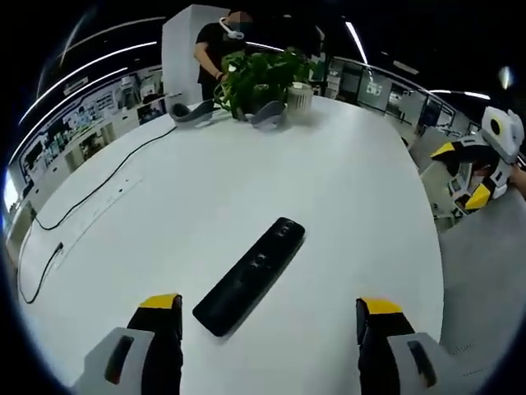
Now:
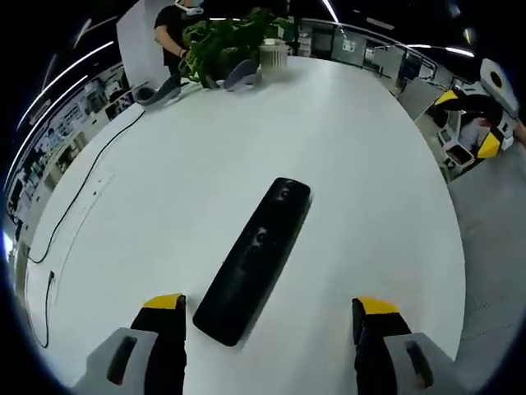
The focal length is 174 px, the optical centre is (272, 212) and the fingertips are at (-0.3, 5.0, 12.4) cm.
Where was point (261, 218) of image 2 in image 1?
[262, 246]
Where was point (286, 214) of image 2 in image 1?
[283, 245]
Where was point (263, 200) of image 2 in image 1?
[266, 233]
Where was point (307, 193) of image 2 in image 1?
[302, 233]
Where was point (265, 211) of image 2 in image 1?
[266, 241]
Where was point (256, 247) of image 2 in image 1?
[253, 266]
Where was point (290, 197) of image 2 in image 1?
[288, 234]
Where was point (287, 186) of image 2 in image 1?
[287, 225]
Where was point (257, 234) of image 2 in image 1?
[256, 257]
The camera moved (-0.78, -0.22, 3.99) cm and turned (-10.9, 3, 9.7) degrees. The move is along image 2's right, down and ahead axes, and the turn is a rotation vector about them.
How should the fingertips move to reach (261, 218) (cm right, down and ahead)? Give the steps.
Same point in image 1: (262, 246)
Lens distortion: small
Without the rotation = (262, 246) rotated by (10.9, -3, -9.7) degrees = (256, 215)
Parallax in x = 256 - 261 = -5 px, too small to triangulate
Depth: about 14.4 cm
Right of the camera = (x - centre x) * depth / focal length = (261 - 272) * 14.4 / 174 = -0.9 cm
Down from the camera = (y - centre y) * depth / focal length = (218 - 212) * 14.4 / 174 = 0.5 cm
From the fingertips = (right, down, depth) - fingertips = (-0.9, 0.5, 14.4) - (-0.3, 5.0, 12.4) = (-0.6, -4.5, 2.0) cm
Between the fingers? no
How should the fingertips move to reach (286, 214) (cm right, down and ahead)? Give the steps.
Same point in image 1: (283, 245)
Lens distortion: small
Without the rotation = (283, 245) rotated by (10.9, -3, -9.7) degrees = (276, 210)
Parallax in x = 276 - 286 = -10 px
Pixels from centre = 276 - 272 = 4 px
Depth = (focal length * move right - pixels from centre * move ahead) / parallax = (174 * (-0.78) - 4 * 3.99) / (-10) = (-135.72 - 15.96) / (-10) = -151.68 / (-10) = 15.2 cm
Right of the camera = (x - centre x) * depth / focal length = (286 - 272) * 15.2 / 174 = 1.2 cm
Down from the camera = (y - centre y) * depth / focal length = (214 - 212) * 15.2 / 174 = 0.2 cm
From the fingertips = (right, down, depth) - fingertips = (1.2, 0.2, 15.2) - (-0.3, 5.0, 12.4) = (1.5, -4.8, 2.8) cm
Between the fingers? no
